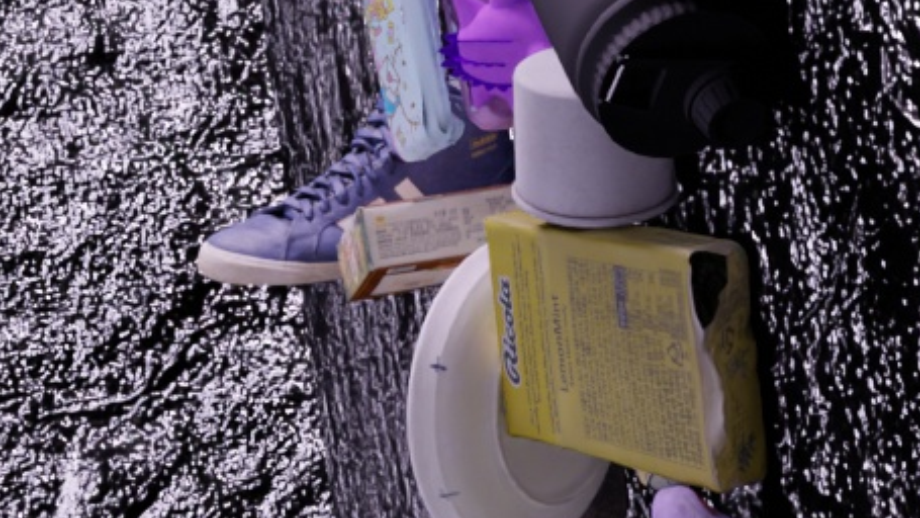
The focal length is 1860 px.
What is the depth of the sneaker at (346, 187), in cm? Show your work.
Opposite edges: (205, 277), (477, 128)
Physical size parallel to the image plane ~ 20.8 cm
Size in the image = sqrt((477 - 205)**2 + (277 - 128)**2) = 310 px
Distance = focal length * physical size / size in the image = 1860 * 20.8 / 310 = 124.8 cm
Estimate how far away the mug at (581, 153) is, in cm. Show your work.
Opposite edges: (516, 67), (668, 210)
Physical size parallel to the image plane ~ 10.6 cm
Size in the image = sqrt((668 - 516)**2 + (210 - 67)**2) = 209 px
Distance = focal length * physical size / size in the image = 1860 * 10.6 / 209 = 94.3 cm
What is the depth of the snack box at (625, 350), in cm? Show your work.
Opposite edges: (498, 350), (757, 350)
Physical size parallel to the image plane ~ 12.8 cm
Size in the image = 757 - 498 = 259 px
Distance = focal length * physical size / size in the image = 1860 * 12.8 / 259 = 91.9 cm
